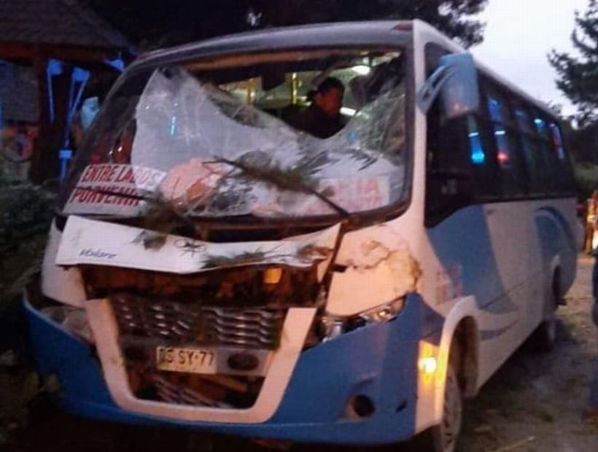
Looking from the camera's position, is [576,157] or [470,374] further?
[576,157]

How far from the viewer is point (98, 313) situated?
226 inches

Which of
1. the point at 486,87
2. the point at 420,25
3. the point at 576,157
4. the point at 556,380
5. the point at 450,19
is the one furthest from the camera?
the point at 576,157

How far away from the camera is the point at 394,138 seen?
235 inches

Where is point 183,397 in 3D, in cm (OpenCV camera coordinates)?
(-61, 90, 568)

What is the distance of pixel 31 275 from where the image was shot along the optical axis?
6.52 metres

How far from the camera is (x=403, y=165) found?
583 cm

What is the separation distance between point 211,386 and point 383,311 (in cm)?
100

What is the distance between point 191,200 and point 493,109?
3.12 metres

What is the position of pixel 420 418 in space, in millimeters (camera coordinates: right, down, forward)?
(637, 1008, 5664)

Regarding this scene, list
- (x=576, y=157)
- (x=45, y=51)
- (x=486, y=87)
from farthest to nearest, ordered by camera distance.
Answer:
(x=576, y=157), (x=45, y=51), (x=486, y=87)

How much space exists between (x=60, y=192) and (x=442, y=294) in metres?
2.37

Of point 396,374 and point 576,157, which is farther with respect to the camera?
point 576,157

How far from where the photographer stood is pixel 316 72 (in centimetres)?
650

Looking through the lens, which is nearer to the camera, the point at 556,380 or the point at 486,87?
the point at 486,87

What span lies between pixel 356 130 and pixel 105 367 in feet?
6.31

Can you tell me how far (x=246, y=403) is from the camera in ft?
18.3

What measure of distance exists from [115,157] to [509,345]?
349cm

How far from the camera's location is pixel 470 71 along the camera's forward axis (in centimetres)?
612

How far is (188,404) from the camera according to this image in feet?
18.6

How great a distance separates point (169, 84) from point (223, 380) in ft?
6.66

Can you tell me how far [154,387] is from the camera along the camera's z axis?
5.75 metres

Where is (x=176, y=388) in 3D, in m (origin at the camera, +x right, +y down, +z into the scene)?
(-0.65, 0.86, 5.70)
